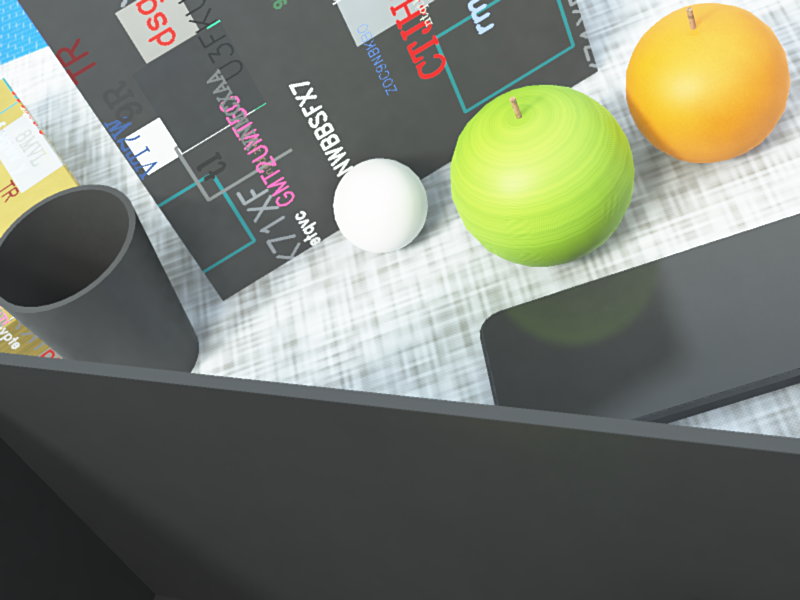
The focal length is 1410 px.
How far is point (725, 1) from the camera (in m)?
0.683
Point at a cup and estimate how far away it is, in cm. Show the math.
Position in the image: (112, 305)
Endpoints: (29, 329), (160, 264)
Size in the image = √((160 − 29)² + (329 − 264)²) = 146 px
True size ≈ 6.2 cm
Depth = focal length × true size / size in the image = 1410 × 6.2 / 146 = 59.9 cm
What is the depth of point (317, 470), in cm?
42.1
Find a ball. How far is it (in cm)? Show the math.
Position in the image: (380, 205)
Endpoints: (334, 206), (427, 206)
Size in the image = 427 − 334 = 93 px
True size ≈ 4.2 cm
Depth = focal length × true size / size in the image = 1410 × 4.2 / 93 = 63.7 cm
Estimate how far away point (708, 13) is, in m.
0.588
